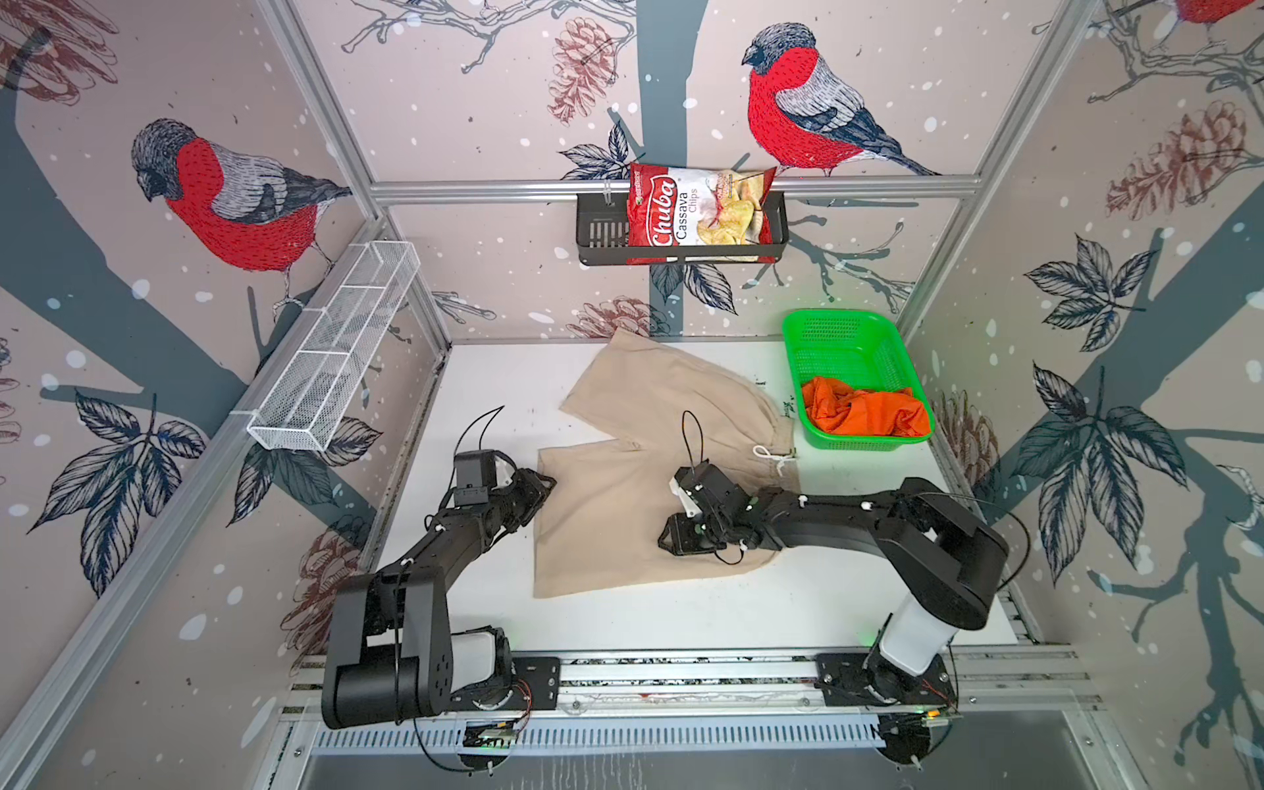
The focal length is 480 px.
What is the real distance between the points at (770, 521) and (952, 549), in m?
0.205
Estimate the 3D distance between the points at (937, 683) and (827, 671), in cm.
16.7
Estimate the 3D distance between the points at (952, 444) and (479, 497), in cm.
100.0
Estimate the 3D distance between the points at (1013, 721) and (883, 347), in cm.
73.2
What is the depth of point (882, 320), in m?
1.141
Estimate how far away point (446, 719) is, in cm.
72.2
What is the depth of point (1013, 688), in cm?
74.8
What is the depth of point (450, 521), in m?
0.637
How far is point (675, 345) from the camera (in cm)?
124.6
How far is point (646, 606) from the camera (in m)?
0.878
